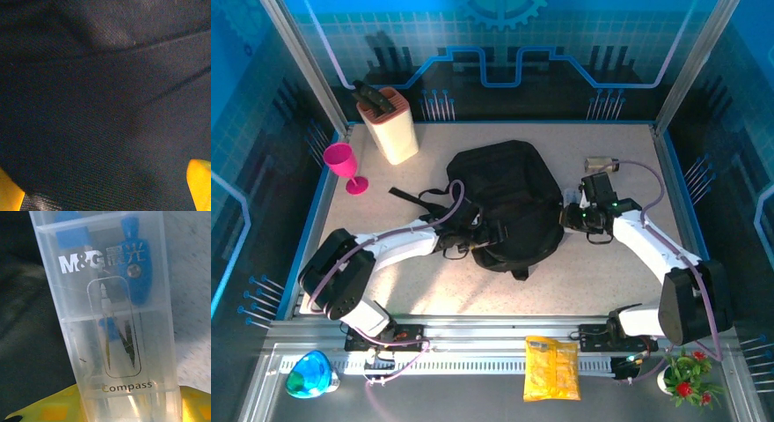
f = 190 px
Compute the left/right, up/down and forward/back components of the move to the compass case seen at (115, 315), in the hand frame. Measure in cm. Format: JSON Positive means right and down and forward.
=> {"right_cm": -0.9, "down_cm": -4.1, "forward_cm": 0.5}
